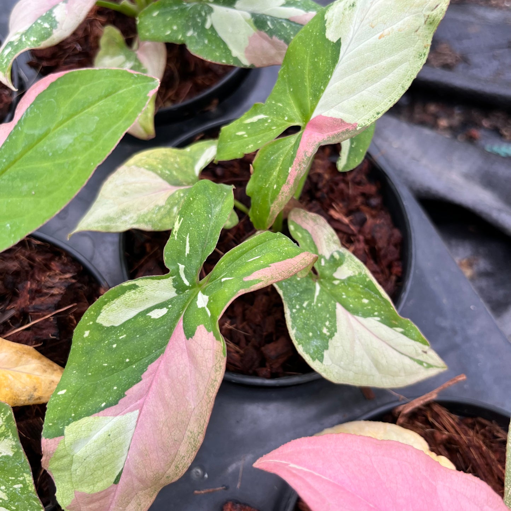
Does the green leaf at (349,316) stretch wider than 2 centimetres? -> yes
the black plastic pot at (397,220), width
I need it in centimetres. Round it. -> It's about 13 centimetres across.
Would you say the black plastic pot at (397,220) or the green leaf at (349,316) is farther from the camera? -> The black plastic pot is further.
